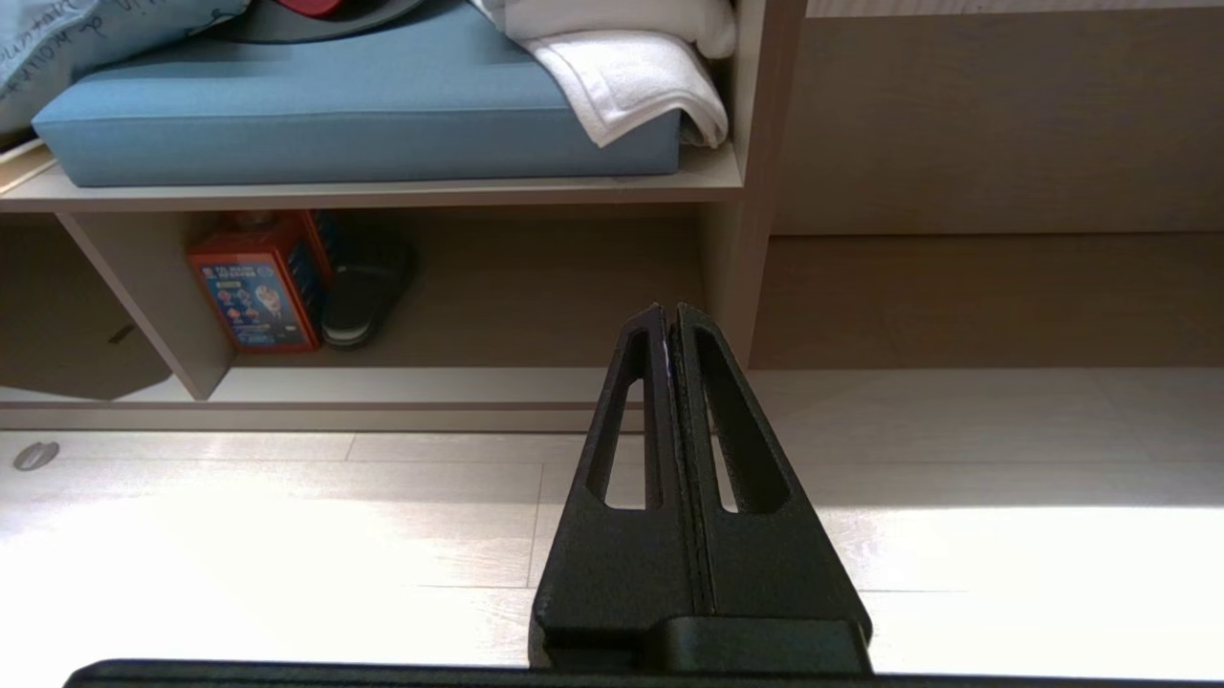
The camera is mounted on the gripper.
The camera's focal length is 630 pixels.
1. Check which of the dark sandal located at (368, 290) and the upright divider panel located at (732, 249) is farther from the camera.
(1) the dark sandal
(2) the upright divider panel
(1) the dark sandal
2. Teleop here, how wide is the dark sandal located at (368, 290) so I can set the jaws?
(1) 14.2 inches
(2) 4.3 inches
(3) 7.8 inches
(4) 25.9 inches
(2) 4.3 inches
